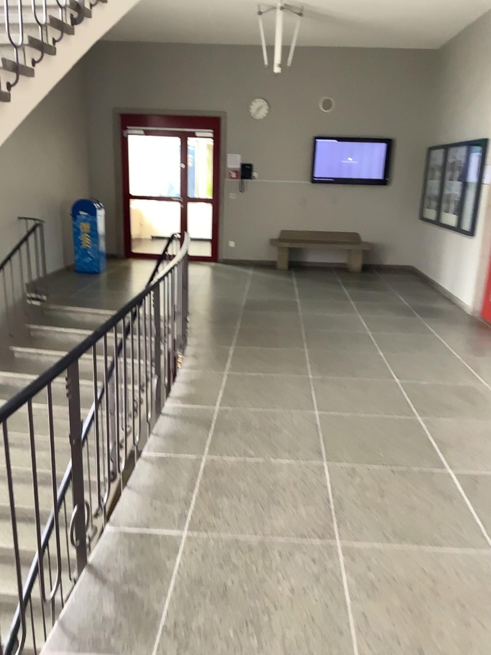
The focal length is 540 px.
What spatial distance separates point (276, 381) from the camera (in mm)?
4246

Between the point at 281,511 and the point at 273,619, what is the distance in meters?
0.66

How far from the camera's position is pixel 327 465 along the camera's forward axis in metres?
3.05

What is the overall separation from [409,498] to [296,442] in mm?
765

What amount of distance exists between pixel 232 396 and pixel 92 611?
207 cm

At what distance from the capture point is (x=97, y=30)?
155 inches

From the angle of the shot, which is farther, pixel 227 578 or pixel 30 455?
pixel 227 578

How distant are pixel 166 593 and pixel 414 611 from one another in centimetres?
94

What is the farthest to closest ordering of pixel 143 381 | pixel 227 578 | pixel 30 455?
pixel 143 381 > pixel 227 578 > pixel 30 455

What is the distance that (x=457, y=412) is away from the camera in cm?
380

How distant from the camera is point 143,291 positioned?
323 centimetres

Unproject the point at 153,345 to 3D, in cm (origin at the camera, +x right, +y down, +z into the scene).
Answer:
(-57, 16, 341)

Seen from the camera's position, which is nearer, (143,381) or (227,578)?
(227,578)

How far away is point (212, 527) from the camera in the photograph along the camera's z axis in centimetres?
250

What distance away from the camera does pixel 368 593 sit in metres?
2.13

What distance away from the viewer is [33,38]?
309 centimetres

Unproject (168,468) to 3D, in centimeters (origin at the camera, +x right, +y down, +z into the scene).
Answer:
(-42, 82, 300)

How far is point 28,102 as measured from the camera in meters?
3.11

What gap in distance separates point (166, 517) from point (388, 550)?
1.02 metres

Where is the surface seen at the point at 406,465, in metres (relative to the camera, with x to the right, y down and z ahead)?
(0.92, 0.82, 3.07)

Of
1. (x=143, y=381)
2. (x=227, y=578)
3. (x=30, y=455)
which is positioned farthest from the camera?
(x=143, y=381)

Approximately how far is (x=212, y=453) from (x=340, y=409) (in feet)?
3.51
